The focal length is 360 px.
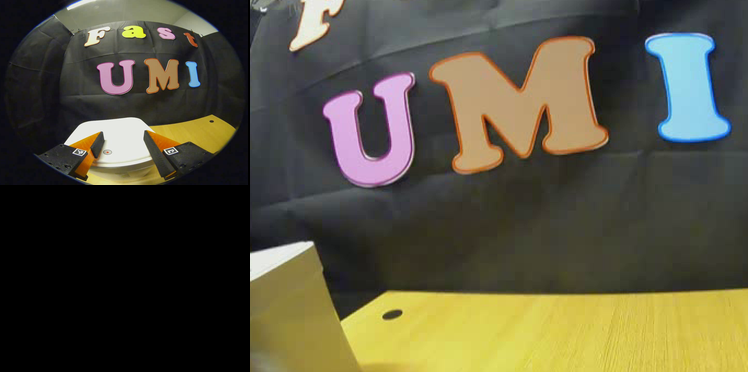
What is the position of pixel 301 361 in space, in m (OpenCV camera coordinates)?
(-0.248, 0.209, 0.333)

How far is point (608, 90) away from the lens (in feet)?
2.275

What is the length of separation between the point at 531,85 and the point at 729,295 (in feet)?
2.062

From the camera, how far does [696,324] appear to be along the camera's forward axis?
480 millimetres

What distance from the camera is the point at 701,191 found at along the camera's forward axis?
64.0 centimetres

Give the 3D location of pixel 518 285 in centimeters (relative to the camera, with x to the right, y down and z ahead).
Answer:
(4.4, 25.5, 79.3)

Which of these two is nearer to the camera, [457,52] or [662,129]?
[662,129]

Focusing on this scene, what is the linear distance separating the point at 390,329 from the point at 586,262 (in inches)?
17.43

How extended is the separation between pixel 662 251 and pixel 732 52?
52.2 centimetres

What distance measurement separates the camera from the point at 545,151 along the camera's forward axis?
2.446ft

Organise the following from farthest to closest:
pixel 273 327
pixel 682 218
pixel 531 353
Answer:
pixel 682 218
pixel 531 353
pixel 273 327

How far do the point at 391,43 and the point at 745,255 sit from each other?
3.339ft

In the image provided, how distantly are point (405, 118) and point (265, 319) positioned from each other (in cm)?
64.5

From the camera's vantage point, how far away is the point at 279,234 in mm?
939

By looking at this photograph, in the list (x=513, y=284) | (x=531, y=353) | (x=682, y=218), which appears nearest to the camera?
(x=531, y=353)

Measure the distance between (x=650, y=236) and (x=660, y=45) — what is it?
463 millimetres

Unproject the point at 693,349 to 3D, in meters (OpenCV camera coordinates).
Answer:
(0.277, 0.252, 0.407)

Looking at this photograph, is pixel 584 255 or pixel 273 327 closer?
pixel 273 327

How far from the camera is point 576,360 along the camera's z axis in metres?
0.442

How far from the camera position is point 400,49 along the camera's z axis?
85.3cm

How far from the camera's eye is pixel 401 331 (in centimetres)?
63.2

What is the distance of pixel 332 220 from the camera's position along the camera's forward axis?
0.955 meters

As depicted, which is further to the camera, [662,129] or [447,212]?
[447,212]
